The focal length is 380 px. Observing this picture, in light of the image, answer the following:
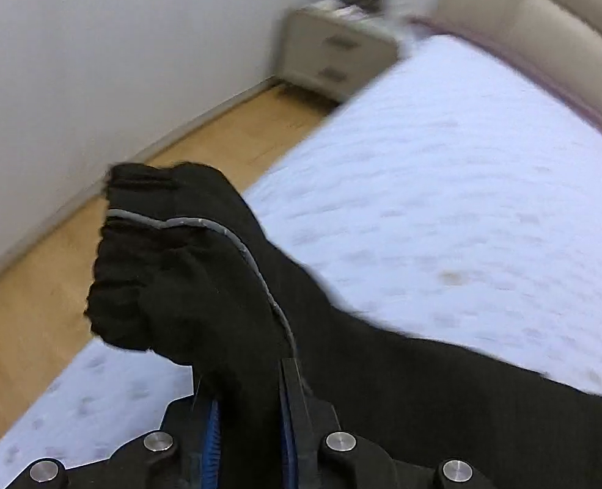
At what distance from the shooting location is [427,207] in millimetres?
420

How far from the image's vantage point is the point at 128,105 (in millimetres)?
1020

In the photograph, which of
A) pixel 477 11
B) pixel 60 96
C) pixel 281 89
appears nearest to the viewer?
pixel 60 96

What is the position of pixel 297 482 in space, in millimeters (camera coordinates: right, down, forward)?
(1, 48, 65)

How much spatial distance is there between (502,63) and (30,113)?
1573 mm

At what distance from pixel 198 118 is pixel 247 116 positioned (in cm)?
24.6

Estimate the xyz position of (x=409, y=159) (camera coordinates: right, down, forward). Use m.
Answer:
(0.146, -0.113, 0.478)

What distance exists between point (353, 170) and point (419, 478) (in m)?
0.385

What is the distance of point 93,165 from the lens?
1.016 metres

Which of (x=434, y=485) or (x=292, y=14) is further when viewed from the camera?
(x=292, y=14)

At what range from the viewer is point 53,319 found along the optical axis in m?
0.799

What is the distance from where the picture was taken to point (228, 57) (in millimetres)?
1308

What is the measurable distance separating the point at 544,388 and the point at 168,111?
1.288 m

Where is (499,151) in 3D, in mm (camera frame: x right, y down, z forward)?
(359, -171, 596)

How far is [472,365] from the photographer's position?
27.0 cm

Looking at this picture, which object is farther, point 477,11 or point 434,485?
point 477,11

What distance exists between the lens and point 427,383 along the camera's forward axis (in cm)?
25.3

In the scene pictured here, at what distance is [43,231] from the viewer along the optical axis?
3.044ft

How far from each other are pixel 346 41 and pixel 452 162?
1190mm

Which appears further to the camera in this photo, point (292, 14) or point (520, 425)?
point (292, 14)

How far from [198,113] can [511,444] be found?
1.411m

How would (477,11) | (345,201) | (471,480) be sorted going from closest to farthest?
(471,480) → (345,201) → (477,11)

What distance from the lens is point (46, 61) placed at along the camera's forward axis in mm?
669
